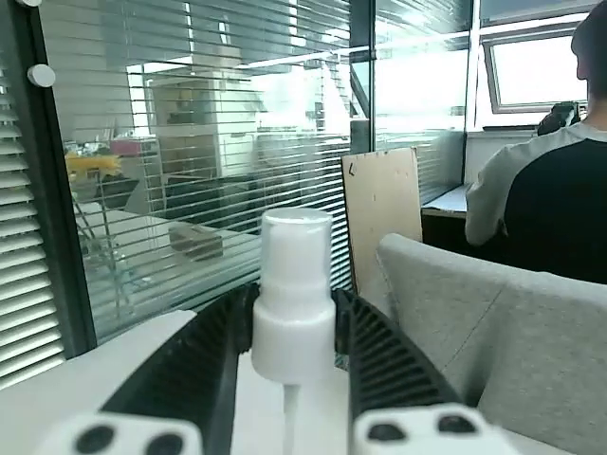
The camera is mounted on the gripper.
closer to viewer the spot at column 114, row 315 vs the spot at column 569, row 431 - The spot at column 569, row 431
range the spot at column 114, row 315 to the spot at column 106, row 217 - 6.5 inches
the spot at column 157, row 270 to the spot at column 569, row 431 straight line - 25.9 inches
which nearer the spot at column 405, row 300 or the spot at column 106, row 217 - The spot at column 405, row 300
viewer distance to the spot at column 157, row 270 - 30.8 inches
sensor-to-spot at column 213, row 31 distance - 32.3 inches
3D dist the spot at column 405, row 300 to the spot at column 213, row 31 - 24.7 inches
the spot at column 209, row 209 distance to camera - 33.8 inches
